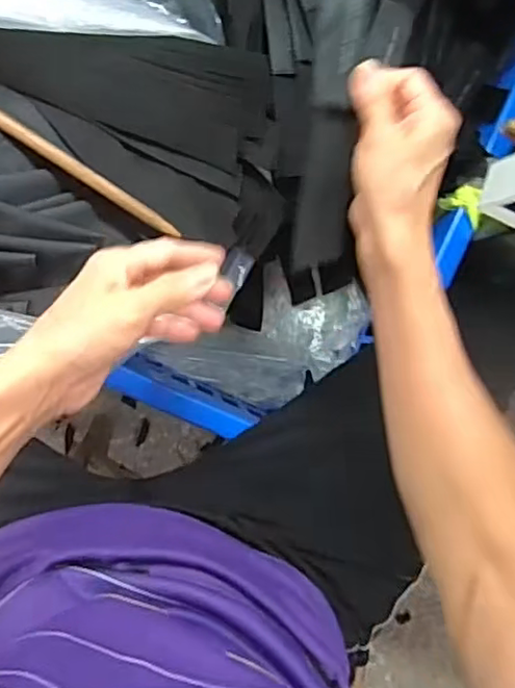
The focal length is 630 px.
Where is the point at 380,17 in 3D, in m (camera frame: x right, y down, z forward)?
(0.119, -0.310, 0.564)

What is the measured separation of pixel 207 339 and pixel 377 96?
1.299 ft

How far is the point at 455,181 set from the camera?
2.167 ft

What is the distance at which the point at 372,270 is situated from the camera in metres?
0.404

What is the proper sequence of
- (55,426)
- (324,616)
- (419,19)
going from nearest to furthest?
(324,616) → (419,19) → (55,426)

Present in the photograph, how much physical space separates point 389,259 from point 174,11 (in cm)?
32.2

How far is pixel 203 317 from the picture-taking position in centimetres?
42.6

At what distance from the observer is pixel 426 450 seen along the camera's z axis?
0.385 metres

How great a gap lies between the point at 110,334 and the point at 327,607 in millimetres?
271

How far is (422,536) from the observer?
40.2 centimetres

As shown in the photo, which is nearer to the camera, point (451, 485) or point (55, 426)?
point (451, 485)

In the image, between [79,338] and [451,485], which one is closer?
[79,338]

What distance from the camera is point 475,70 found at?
65.5 cm

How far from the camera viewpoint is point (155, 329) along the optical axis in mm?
418

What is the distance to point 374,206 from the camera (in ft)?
1.269

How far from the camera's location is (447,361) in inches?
14.99

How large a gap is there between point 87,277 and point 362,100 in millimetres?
213

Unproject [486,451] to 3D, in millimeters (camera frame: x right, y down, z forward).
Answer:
(121, 53, 372)

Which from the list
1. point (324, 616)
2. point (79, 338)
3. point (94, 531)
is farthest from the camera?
point (324, 616)

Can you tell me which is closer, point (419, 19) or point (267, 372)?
point (419, 19)

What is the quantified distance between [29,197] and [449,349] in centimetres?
33.5

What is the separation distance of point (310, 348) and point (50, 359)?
17.91 inches

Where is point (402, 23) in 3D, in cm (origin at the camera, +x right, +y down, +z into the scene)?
(14.0, -30.5, 56.9)
